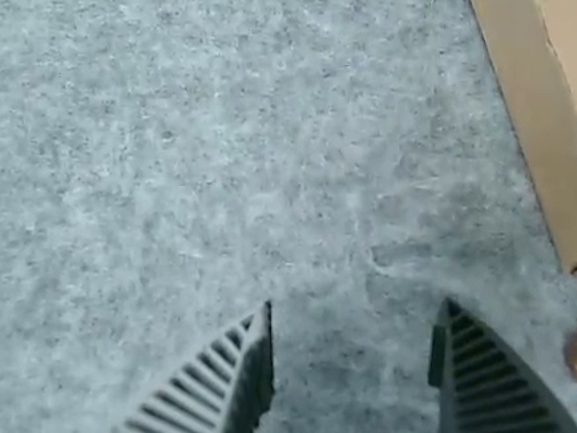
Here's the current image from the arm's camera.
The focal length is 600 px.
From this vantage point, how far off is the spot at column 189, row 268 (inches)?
7 in

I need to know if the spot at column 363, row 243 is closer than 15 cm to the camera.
No

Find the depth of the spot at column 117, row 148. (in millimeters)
202 mm

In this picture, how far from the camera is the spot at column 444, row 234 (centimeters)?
19 cm

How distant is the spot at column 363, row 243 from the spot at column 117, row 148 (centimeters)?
9 cm

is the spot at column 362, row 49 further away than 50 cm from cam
No

